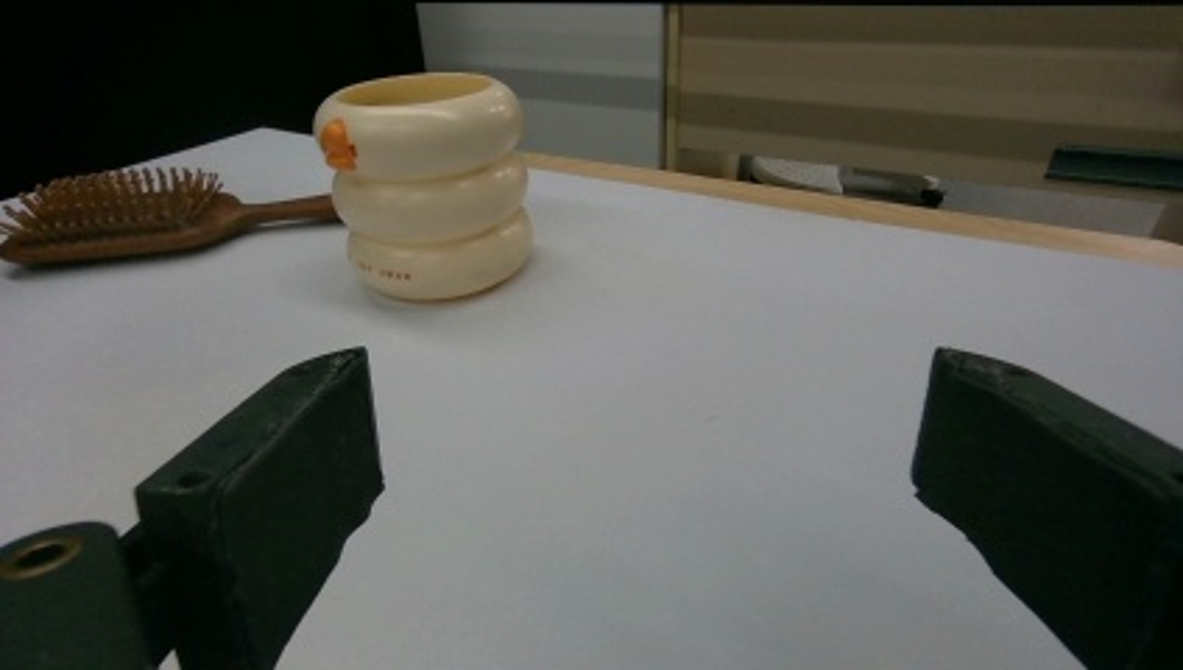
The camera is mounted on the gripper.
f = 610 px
Quick one: depth of the brush, in cm? 38.3
How wide must the gripper open to fit around the cup, in cm? 10.0
distance the brush @ (132,213) and the cup @ (425,188)
Report lengths in cm. 23.4
